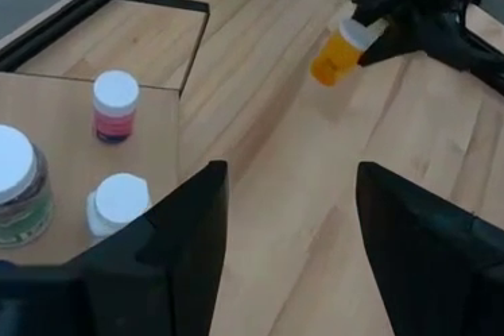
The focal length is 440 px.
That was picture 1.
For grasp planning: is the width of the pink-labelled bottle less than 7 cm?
Yes

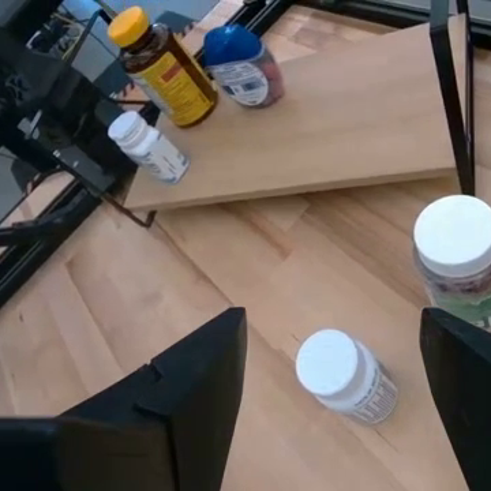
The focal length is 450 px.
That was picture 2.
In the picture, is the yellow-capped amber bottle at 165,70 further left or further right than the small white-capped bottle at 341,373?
Left

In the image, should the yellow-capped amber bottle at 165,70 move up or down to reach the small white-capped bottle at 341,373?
Down

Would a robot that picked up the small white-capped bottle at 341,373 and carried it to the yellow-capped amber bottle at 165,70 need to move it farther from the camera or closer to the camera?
Farther

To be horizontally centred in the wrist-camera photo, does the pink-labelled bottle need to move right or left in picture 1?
Right

